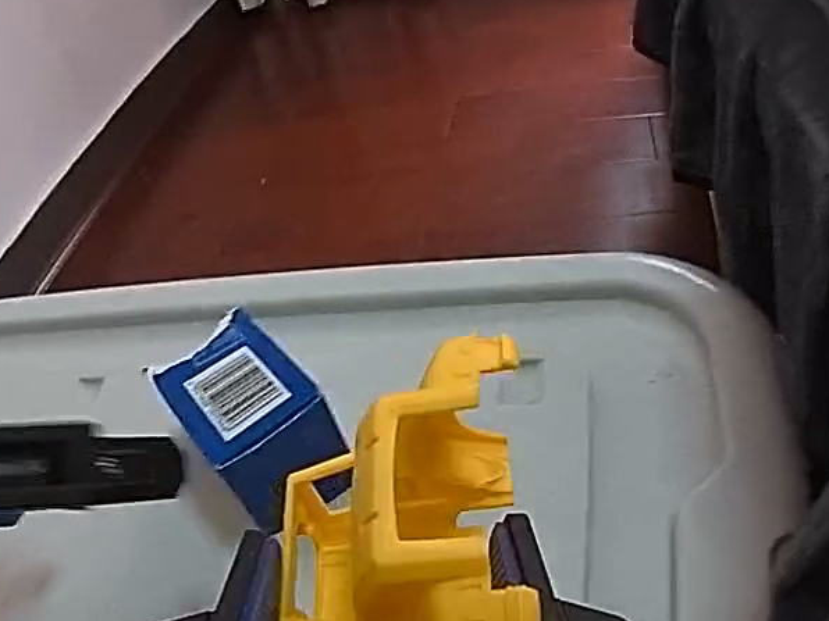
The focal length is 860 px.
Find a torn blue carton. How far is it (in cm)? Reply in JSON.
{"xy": [252, 411], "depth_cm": 30.9}
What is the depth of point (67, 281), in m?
1.26
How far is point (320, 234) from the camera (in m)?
1.18
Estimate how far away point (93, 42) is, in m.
1.40
